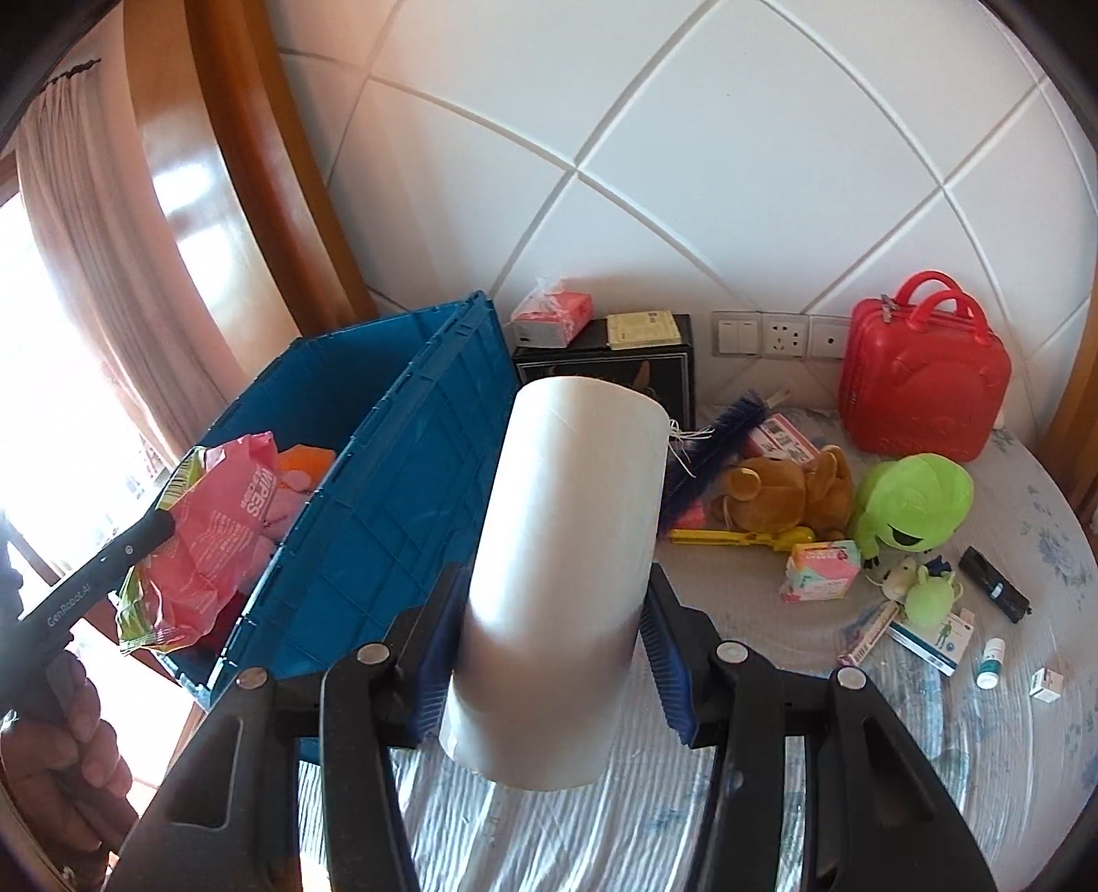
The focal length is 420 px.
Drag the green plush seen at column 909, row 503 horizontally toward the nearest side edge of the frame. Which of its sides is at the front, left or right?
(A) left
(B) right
B
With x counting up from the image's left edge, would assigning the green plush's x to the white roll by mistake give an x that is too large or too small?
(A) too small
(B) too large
B
